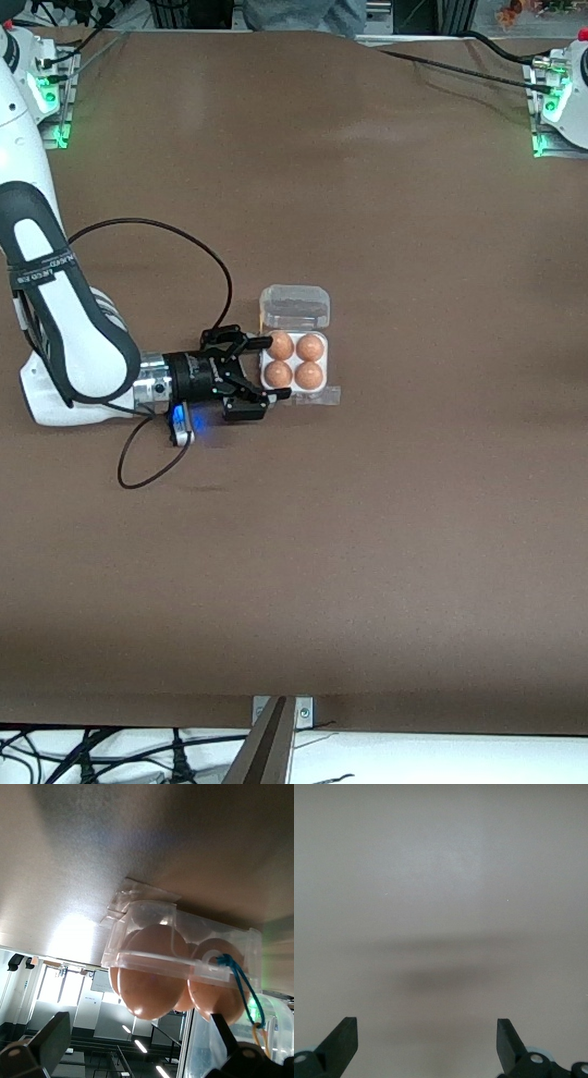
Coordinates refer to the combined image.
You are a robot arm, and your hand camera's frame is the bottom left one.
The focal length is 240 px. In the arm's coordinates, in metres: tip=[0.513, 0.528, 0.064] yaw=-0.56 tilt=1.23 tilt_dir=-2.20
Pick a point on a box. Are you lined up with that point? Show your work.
Box: pixel (187, 968)
Going straight down, the gripper lands at: (160, 923)
Error right in the image: about 0.021 m
Error up in the image: about 0.040 m (measured in the arm's xy plane; from this camera angle, the point appears below the landing spot)
Image right, in the arm's axes = (cos(yaw), sin(yaw)) = (cos(-0.56), sin(-0.56)) = (0.847, -0.531)
Image up, in the arm's axes = (-sin(yaw), cos(yaw)) = (0.531, 0.847)
Move = error right * image right + error up * image up = 0.021 * (0.847, -0.531) + 0.040 * (0.531, 0.847) = (0.039, 0.023) m
New position = tip + move = (0.513, 0.528) + (0.039, 0.023) = (0.552, 0.551) m
Distance to move = sqrt(0.039^2 + 0.023^2) = 0.045 m
Lined up (within 0.02 m)? 0.045 >= 0.02, so no
